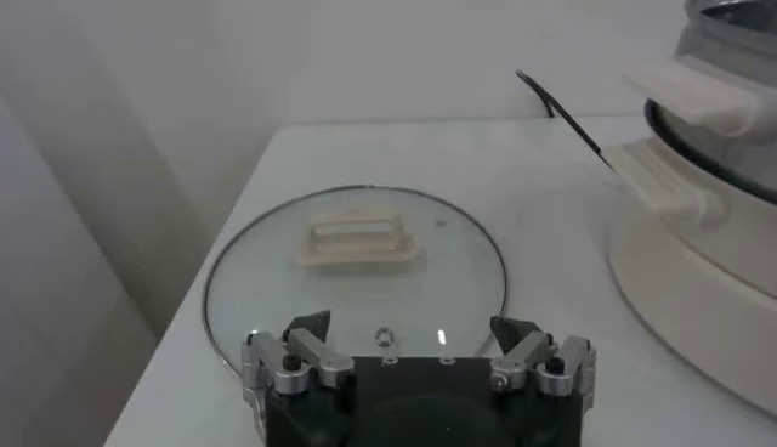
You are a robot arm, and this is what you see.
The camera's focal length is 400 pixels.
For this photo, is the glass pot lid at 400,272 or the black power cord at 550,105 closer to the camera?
glass pot lid
